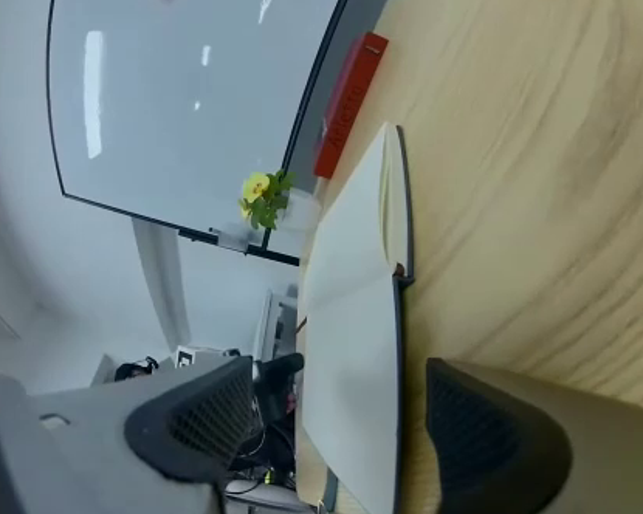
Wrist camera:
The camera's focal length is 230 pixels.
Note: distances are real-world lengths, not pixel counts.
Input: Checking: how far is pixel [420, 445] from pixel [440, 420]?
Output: About 52mm
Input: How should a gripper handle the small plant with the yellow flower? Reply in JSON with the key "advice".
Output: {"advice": "Hold it gently by its pot, keep it upright, and avoid squeezing the petals or leaves."}
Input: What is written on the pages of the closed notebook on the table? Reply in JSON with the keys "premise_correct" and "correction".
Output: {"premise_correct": false, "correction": "The notebook is open, not closed, and its visible pages look blank."}
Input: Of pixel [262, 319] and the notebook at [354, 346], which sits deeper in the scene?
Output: Pixel [262, 319]
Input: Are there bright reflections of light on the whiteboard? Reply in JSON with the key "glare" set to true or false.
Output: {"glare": true}
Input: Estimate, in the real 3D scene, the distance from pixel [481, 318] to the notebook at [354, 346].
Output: About 85mm
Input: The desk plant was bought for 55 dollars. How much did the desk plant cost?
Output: The desk plant cost 55 dollars.
